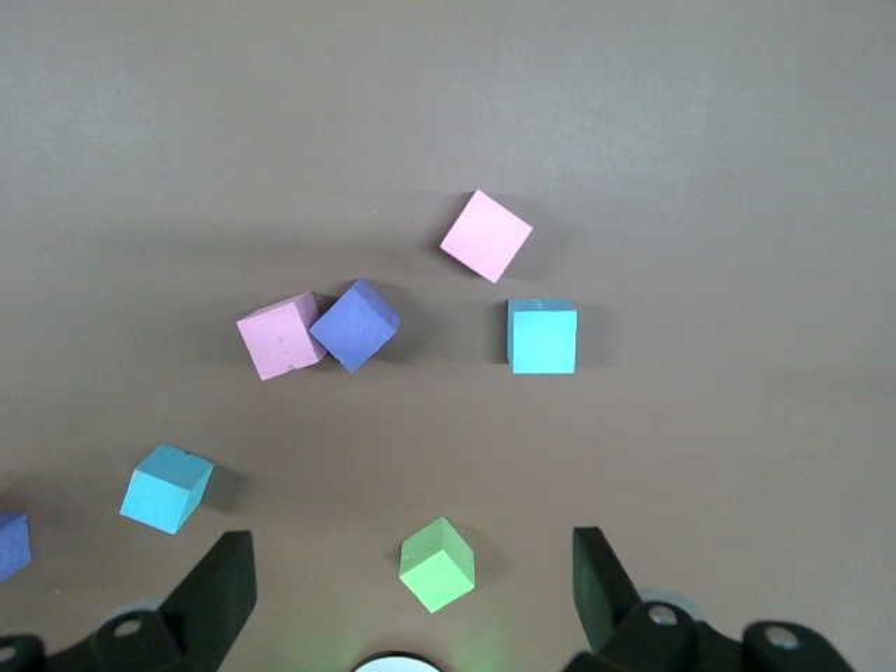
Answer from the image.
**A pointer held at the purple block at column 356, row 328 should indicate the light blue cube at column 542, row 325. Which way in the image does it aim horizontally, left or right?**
right

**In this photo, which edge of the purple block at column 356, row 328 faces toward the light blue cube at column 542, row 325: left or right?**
right

